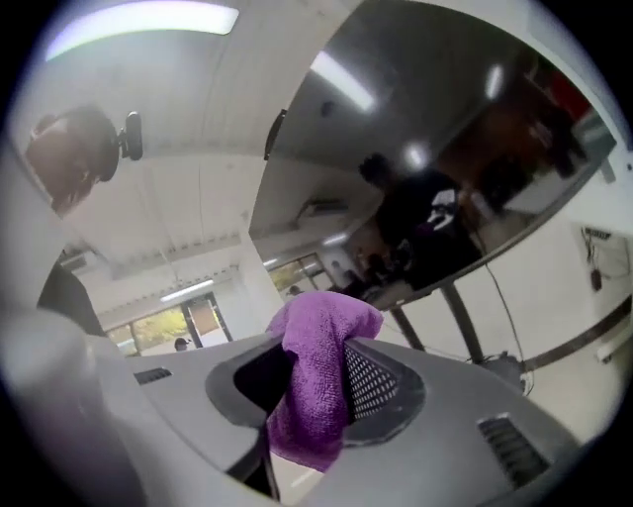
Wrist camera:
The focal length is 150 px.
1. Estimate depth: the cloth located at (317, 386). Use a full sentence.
As far as I can tell, the cloth located at (317, 386) is 7.4 cm from the camera.
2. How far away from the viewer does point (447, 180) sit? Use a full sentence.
The camera's distance to point (447, 180) comes out to 20.2 cm.
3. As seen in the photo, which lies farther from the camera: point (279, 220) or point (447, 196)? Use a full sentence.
Of point (279, 220) and point (447, 196), the camera is farther from point (279, 220).
